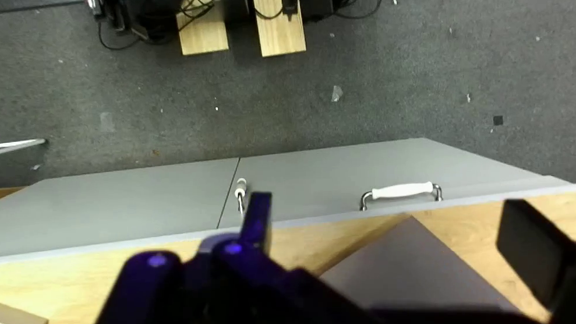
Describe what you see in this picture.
The camera looks down past a dark gripper at a light wooden surface and gray cabinet fronts with white-gripped metal handles, with a gray carpeted floor beyond.

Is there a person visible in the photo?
No, nobody is visible.

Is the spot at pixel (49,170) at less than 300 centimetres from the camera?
yes

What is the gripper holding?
Nothing that can be seen.

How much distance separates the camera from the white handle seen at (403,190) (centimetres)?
67 centimetres

